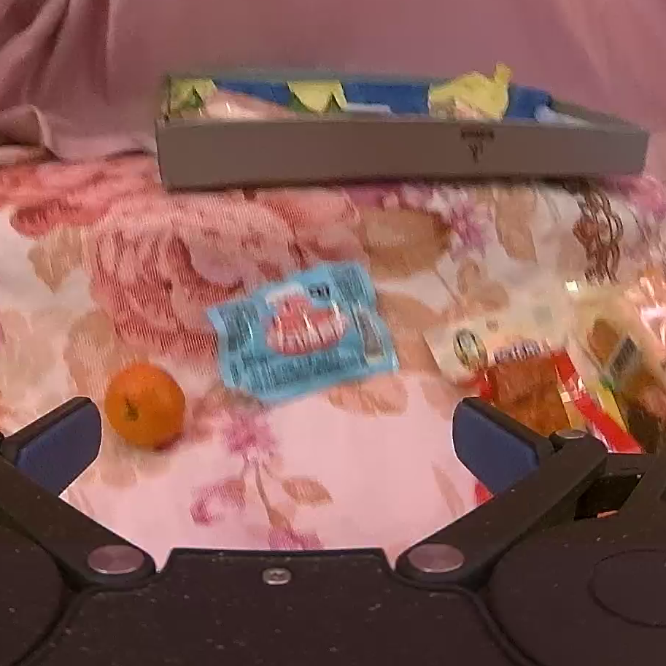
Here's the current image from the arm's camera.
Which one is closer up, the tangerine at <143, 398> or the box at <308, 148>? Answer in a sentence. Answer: That would be the tangerine.
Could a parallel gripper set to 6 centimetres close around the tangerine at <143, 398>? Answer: Yes.
